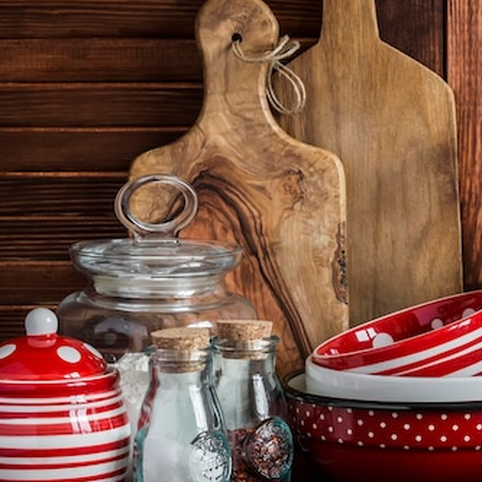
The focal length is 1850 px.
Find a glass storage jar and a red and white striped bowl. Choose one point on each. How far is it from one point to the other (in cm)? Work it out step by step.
Glass storage jar: at (148, 288), depth ≈ 144.2 cm
Red and white striped bowl: at (443, 339), depth ≈ 139.0 cm
Difference across the image ≈ 23.4 cm
Depth difference = 144.2 − 139.0 = 5.2 cm
Straight-line distance = √(difference across the image² + depth difference²) = √(23.4² + 5.2²) = 24.0 cm
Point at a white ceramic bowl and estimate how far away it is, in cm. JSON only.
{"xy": [436, 387], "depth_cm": 137.6}
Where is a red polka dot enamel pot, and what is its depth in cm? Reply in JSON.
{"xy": [437, 439], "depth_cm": 137.0}
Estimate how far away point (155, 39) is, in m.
1.59
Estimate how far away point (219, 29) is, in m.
1.56
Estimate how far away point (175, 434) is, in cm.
133.9
